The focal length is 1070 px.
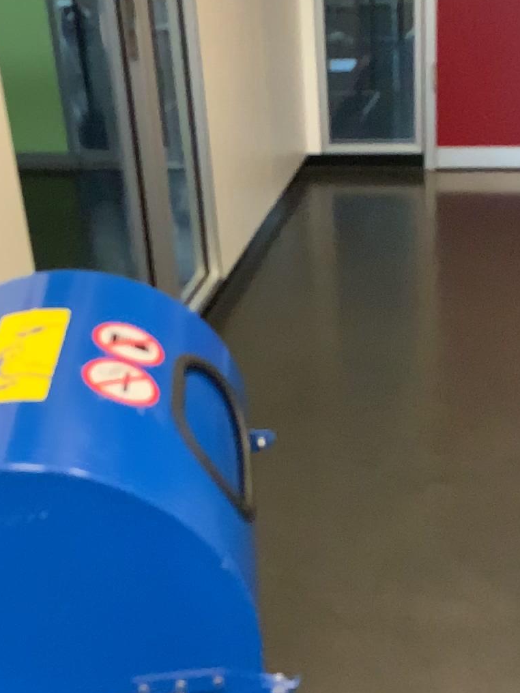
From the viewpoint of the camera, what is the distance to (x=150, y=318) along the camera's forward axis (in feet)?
3.45

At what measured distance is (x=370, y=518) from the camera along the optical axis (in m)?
2.51

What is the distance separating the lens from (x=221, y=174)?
3.64m

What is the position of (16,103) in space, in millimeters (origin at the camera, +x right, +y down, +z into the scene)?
(-1127, -1129, 4936)

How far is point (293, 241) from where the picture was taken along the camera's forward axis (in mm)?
4116

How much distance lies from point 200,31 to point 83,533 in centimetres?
286

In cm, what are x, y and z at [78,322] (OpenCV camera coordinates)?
(-17, -2, 101)

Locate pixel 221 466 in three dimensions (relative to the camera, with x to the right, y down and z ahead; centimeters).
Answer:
(-3, 11, 99)

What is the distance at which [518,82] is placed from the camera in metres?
4.58

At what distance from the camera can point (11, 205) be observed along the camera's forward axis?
6.33 ft

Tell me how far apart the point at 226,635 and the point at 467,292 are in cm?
285

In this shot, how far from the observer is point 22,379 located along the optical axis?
91 cm

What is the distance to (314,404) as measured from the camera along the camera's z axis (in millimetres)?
2976

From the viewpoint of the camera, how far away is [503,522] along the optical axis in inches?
96.4
